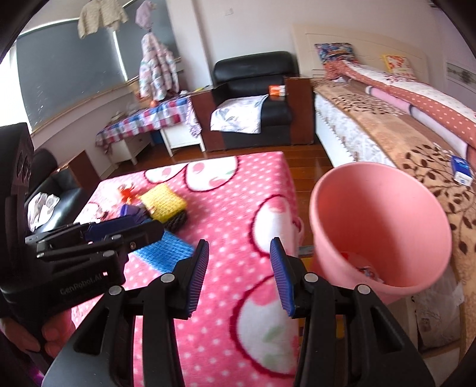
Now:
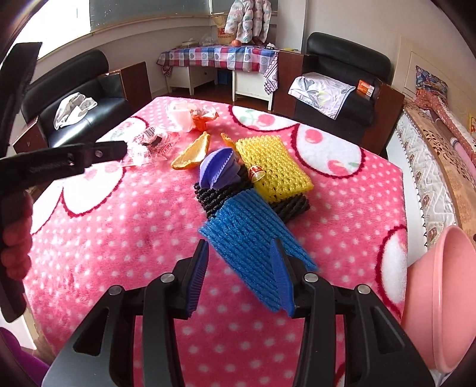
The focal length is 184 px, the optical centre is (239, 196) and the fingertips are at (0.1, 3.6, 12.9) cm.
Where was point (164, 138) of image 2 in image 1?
[109, 211]
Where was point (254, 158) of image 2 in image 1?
[151, 202]
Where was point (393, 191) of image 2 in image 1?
[266, 174]
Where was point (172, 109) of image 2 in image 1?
[109, 190]
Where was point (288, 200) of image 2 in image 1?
[172, 218]
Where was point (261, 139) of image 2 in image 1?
[156, 188]
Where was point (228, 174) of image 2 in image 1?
[134, 217]
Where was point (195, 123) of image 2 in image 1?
[123, 194]
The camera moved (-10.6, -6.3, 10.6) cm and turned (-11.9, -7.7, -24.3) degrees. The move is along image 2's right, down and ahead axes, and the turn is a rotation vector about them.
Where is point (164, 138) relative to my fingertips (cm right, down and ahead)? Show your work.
In image 1: (109, 211)
Lens distortion: too large to triangulate
Depth by eye ≈ 24.9 cm
Right of the camera ≈ -11.2 cm
Down from the camera ≈ -8.6 cm
From the fingertips = (right, down, depth) - fingertips = (-11.2, -8.6, 24.9) - (0.1, 3.6, 12.9) = (-11.3, -12.2, 12.0) cm
Would closing now pinch that exact spot? no
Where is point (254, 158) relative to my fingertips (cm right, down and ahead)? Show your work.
In image 1: (151, 202)
Lens distortion: too large to triangulate
Depth by eye ≈ 18.6 cm
Right of the camera = (x - centre x) · depth / focal length = (254 - 239) · 18.6 / 184 = 1.5 cm
Down from the camera = (y - centre y) · depth / focal length = (158 - 196) · 18.6 / 184 = -3.8 cm
From the fingertips = (right, down, depth) - fingertips = (1.5, -3.8, 18.6) - (0.1, 3.6, 12.9) = (1.4, -7.4, 5.7) cm
Would closing now pinch that exact spot? no
